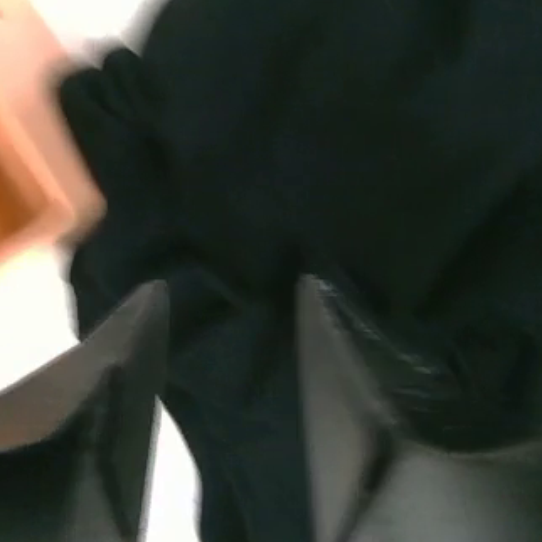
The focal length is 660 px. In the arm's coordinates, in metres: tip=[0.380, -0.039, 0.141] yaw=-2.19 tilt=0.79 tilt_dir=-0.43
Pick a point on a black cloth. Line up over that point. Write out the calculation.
Black cloth: at (473, 101)
Going straight down, the gripper lands at: (286, 234)
Offset right in the picture ≈ 0.069 m
Offset up in the picture ≈ 0.051 m
Picture right, in the arm's axes = (cos(yaw), sin(yaw)) = (cos(-2.19), sin(-2.19)) = (-0.580, -0.814)
Picture up, in the arm's axes = (-sin(yaw), cos(yaw)) = (0.814, -0.580)
Move = offset right × picture right + offset up × picture up = 0.069 × (-0.580, -0.814) + 0.051 × (0.814, -0.580) = (0.001, -0.086) m
Goal = tip + move = (0.380, -0.039) + (0.001, -0.086) = (0.381, -0.125) m
Distance to move = √(0.001² + (-0.086)²) = 0.086 m
Already lined up (within 0.02 m)? 0.086 ≥ 0.02, so no
